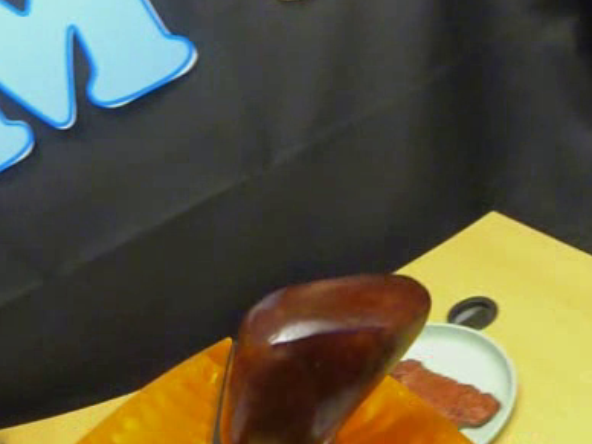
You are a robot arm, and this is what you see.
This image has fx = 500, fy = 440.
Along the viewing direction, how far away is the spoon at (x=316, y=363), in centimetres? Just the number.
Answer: 7.2
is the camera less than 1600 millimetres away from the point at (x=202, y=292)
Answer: Yes
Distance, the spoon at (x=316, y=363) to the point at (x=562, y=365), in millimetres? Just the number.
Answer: 408
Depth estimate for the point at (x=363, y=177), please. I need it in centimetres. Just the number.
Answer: 66.0
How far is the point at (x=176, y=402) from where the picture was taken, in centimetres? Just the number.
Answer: 11.0
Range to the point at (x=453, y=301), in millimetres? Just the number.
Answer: 521
